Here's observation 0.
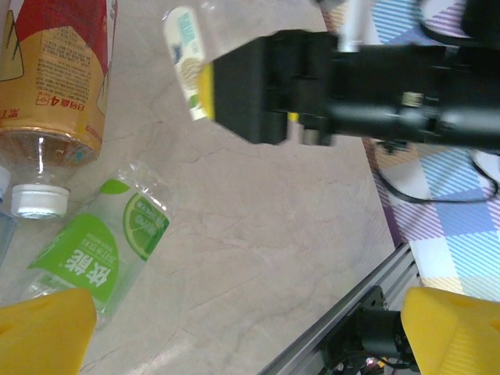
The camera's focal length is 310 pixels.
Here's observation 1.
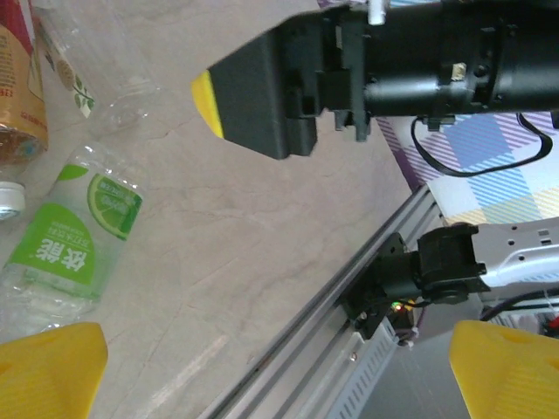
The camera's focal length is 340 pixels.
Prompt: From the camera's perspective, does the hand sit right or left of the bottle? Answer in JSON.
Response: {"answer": "right"}

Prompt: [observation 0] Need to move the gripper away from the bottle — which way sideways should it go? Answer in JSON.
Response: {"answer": "right"}

